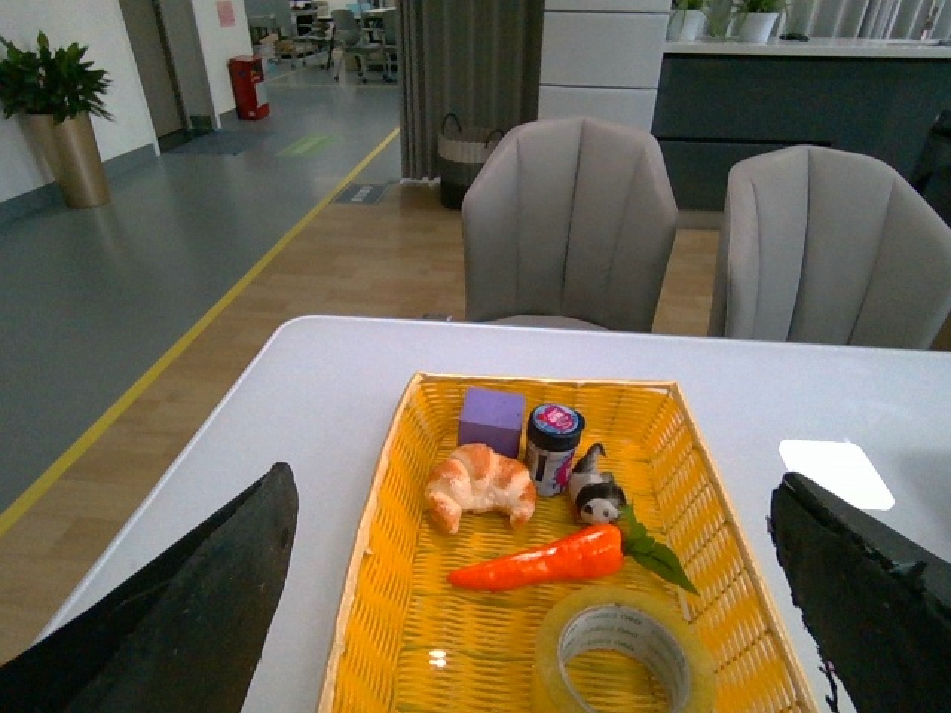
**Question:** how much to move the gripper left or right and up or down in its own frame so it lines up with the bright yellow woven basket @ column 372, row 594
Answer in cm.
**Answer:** left: 8.0 centimetres, down: 27.2 centimetres

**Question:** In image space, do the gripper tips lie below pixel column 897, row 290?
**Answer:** yes

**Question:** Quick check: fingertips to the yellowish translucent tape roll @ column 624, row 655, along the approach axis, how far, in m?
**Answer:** roughly 0.186 metres

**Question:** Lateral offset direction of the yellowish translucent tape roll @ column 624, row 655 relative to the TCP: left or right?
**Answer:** right

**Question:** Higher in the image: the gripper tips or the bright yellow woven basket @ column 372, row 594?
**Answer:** the gripper tips

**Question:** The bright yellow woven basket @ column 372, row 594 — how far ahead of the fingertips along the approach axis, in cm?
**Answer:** roughly 19.7 centimetres

